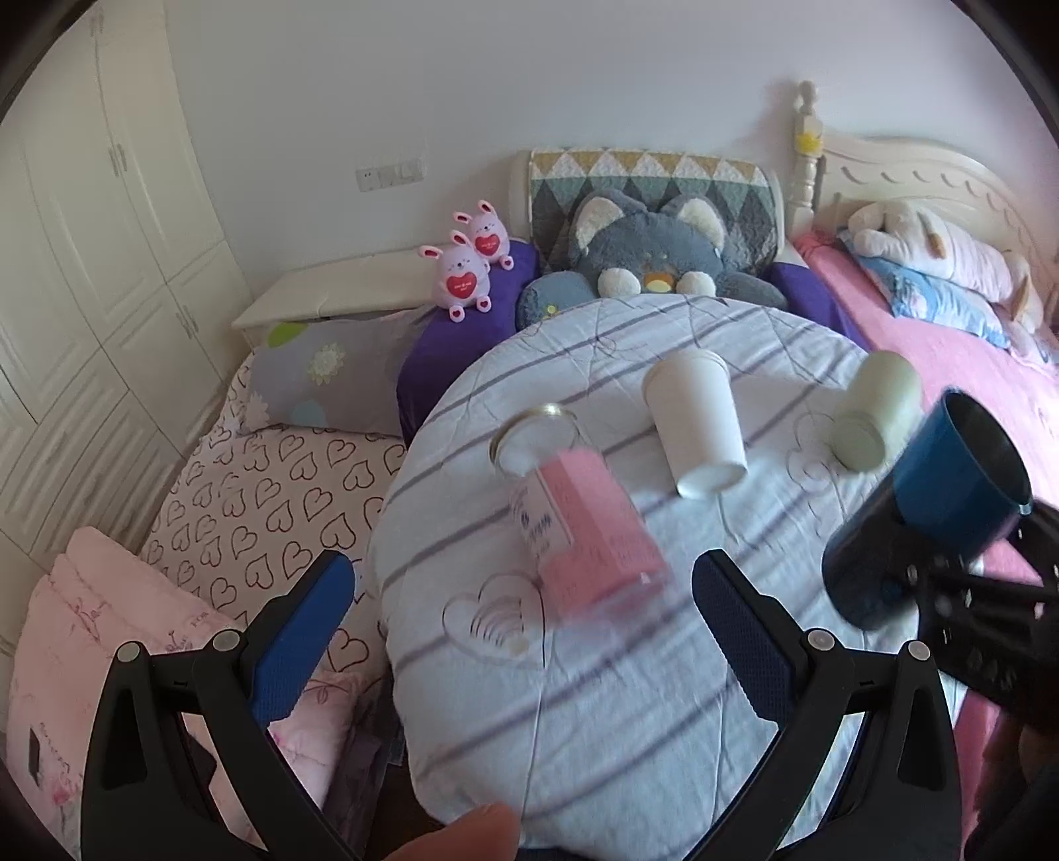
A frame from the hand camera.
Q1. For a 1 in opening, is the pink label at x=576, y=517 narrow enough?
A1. no

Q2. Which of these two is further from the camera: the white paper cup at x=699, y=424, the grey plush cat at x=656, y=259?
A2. The grey plush cat is the farther one.

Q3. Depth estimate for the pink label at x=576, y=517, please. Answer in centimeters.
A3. 20.6 cm, roughly.

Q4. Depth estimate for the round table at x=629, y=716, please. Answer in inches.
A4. It's about 7.2 in away.

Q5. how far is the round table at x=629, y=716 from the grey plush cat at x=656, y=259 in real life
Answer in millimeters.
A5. It comes to 870 mm.

